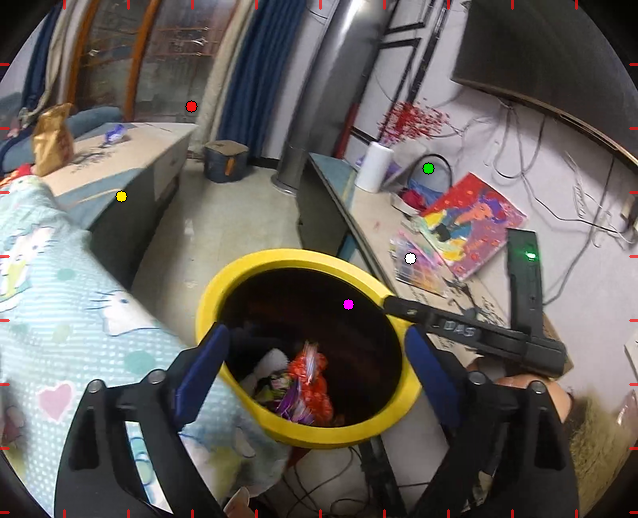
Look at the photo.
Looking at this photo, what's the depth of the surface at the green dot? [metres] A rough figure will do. 0.91 m.
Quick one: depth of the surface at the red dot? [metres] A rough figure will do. 1.65 m.
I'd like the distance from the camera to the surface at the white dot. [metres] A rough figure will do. 0.57 m.
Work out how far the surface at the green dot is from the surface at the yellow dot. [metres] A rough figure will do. 1.12 m.
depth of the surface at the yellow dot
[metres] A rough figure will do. 0.51 m.
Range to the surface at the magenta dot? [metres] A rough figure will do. 0.38 m.
